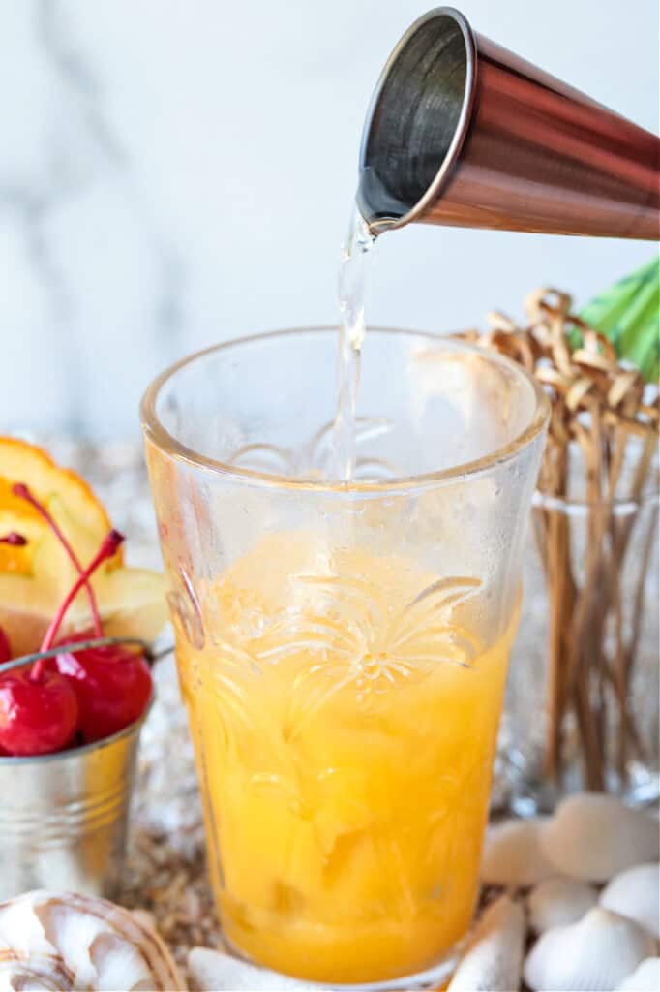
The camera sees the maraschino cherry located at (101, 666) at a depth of 16.3 in.
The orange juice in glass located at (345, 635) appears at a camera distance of 14.7 in.
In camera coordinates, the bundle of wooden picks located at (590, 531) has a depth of 17.5 in.
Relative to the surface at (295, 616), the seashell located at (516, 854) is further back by 2.6 in.
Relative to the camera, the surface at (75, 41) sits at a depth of 22.4 in.
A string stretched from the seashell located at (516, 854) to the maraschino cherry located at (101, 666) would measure 4.0 in.
